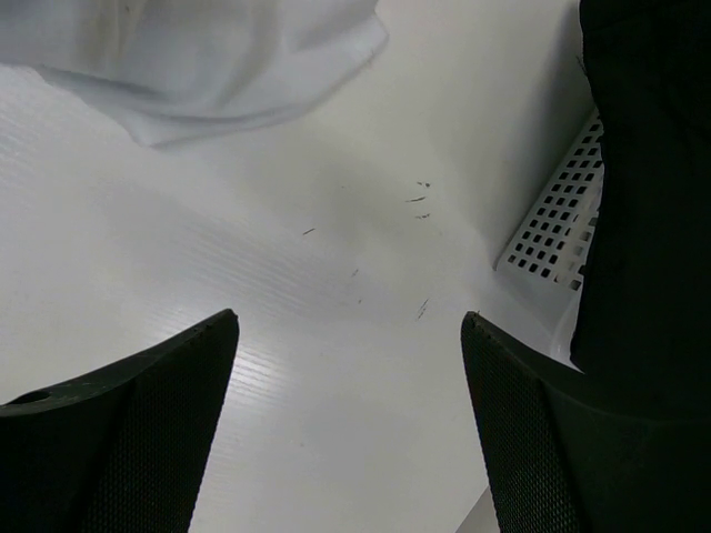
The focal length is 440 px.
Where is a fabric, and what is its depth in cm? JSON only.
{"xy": [179, 69], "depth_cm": 21.0}
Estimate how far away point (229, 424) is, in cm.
29.7
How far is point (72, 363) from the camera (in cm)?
23.5
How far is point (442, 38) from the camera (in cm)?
26.8
